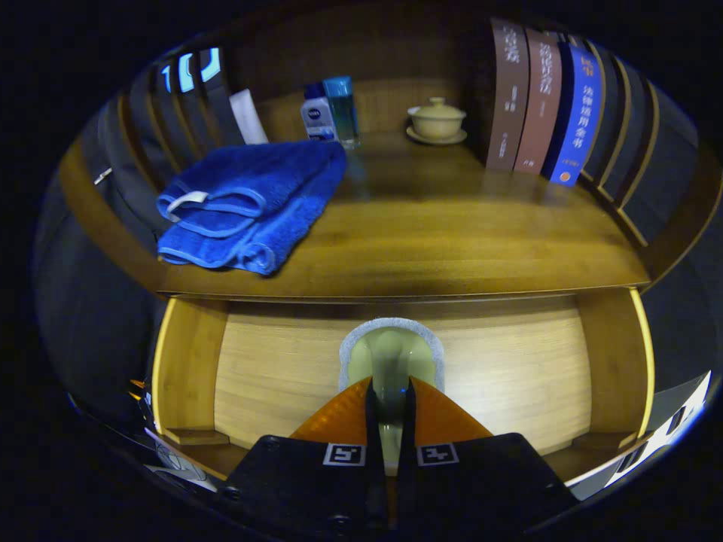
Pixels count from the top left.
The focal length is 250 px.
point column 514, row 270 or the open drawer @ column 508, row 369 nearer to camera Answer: point column 514, row 270
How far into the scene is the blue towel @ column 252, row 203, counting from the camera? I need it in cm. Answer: 18.8
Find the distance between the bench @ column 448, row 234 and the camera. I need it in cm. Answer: 19.3
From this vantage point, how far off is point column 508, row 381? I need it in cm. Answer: 20.8
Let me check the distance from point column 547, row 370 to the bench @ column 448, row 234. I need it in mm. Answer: 216
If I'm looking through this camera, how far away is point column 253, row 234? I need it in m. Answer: 0.190
